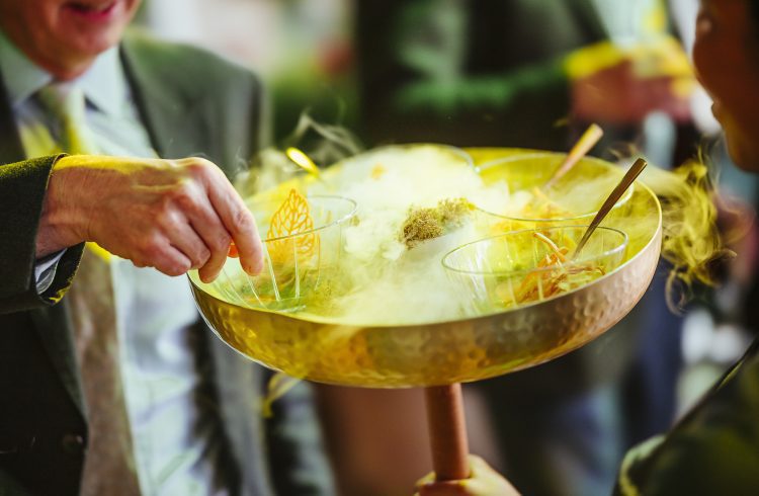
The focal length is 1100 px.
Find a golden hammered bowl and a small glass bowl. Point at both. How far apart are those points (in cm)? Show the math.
Golden hammered bowl: at (445, 339), depth ~ 72.7 cm
Small glass bowl: at (531, 266), depth ~ 84.8 cm
Offset across the image ~ 8.7 cm
Depth offset = 84.8 - 72.7 = 12.1 cm
Distance = sqrt(offset across the image**2 + depth offset**2) = sqrt(8.7**2 + 12.1**2) = 14.9 cm
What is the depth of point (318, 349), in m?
0.748
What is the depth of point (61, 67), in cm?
114.4
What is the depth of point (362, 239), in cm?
87.4
